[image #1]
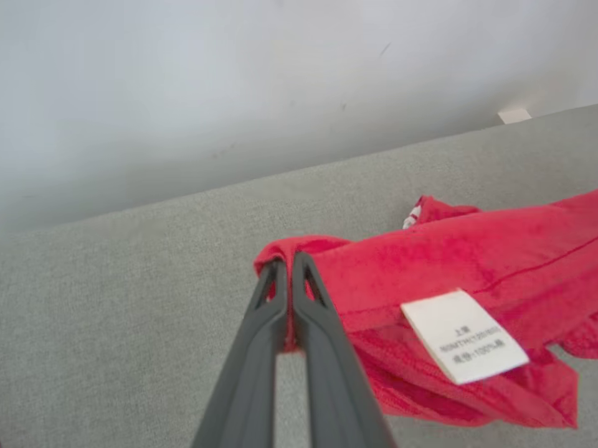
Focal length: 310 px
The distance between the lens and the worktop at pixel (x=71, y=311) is 22.5 centimeters.
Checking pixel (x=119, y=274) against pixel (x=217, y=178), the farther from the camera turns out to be pixel (x=217, y=178).
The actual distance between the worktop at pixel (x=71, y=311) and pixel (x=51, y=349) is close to 2.8 centimeters.
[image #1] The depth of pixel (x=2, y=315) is 21.9 centimeters.
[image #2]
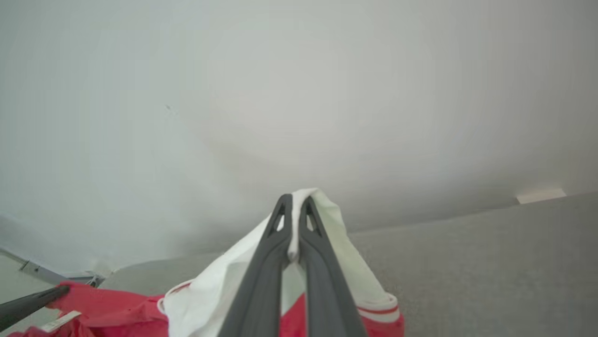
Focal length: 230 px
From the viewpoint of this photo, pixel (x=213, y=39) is 29.8 centimeters away.
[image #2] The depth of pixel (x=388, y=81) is 30.1 centimeters.
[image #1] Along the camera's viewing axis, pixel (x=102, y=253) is 25.3 centimeters out.
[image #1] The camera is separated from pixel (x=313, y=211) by 29.8 centimeters.
